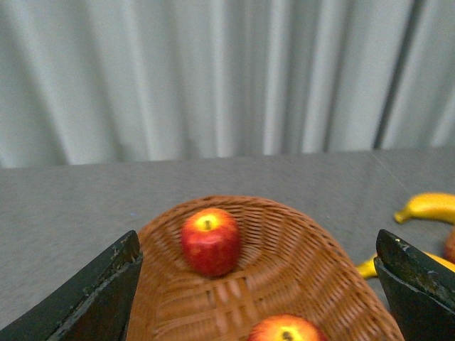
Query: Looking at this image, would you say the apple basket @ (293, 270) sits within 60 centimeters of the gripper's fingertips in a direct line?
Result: yes
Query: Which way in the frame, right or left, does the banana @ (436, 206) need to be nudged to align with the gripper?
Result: left
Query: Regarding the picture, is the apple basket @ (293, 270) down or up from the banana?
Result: down
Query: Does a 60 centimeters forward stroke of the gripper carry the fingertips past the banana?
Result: yes
